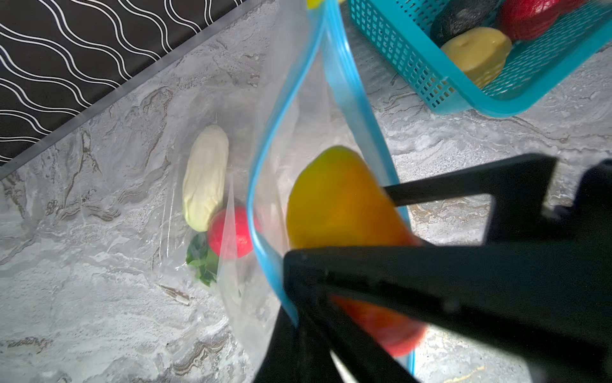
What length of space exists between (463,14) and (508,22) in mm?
56

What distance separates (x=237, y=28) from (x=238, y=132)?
0.156 meters

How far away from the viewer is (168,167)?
318 mm

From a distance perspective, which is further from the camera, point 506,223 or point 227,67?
point 227,67

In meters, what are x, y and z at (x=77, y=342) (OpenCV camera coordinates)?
(-0.312, 0.215, 0.300)

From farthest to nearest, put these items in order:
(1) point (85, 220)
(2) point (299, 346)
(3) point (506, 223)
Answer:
(1) point (85, 220) → (3) point (506, 223) → (2) point (299, 346)

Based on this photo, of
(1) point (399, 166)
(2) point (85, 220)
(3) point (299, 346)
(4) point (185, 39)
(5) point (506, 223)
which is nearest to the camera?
(3) point (299, 346)

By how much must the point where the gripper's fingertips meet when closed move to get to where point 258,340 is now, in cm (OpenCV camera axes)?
(-5.5, 14.6, 18.5)

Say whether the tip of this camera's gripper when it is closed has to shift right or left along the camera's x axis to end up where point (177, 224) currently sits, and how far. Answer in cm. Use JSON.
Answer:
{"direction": "left", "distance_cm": 17.6}

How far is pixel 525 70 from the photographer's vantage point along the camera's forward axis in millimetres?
217

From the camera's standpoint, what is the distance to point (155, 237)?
308mm

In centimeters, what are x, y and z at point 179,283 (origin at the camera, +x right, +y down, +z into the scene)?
(-16.8, 13.5, 29.7)

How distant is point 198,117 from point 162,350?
0.307 metres

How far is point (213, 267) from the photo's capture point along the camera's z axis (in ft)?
0.950

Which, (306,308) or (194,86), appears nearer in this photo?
(306,308)

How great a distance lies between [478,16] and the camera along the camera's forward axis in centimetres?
26.2

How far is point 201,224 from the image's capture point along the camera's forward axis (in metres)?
0.269

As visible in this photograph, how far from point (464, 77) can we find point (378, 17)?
11.5 centimetres

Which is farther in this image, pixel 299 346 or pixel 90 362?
pixel 90 362

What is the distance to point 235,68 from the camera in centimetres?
32.7

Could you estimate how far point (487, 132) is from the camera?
0.932 feet

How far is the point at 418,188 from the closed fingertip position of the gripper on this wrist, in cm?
7.3

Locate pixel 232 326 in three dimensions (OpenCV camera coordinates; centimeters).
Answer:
(-9.1, 18.4, 28.5)

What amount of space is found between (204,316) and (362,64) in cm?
39.5

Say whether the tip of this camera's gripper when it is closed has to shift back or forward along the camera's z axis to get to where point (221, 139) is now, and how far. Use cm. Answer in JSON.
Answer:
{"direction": "forward", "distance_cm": 20.7}

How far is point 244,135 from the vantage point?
0.314 metres

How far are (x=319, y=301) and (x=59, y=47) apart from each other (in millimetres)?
442
